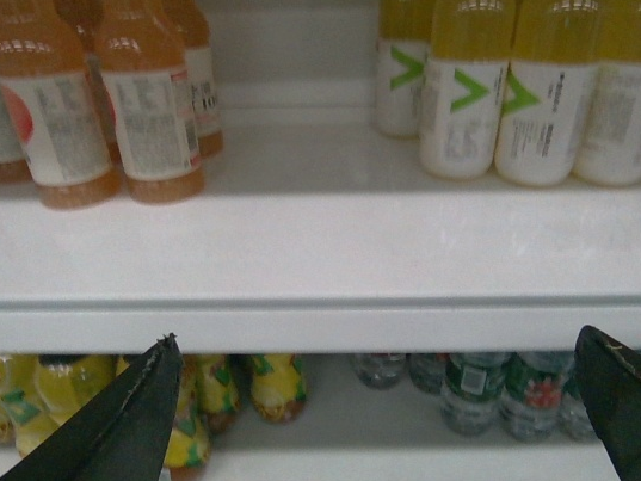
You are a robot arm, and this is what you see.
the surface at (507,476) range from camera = 50.0 centimetres
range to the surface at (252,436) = 55.0 centimetres
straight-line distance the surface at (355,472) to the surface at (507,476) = 16.4 centimetres
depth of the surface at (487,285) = 29.3 centimetres
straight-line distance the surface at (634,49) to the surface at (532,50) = 7.4 centimetres
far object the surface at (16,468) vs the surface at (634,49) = the surface at (634,49)
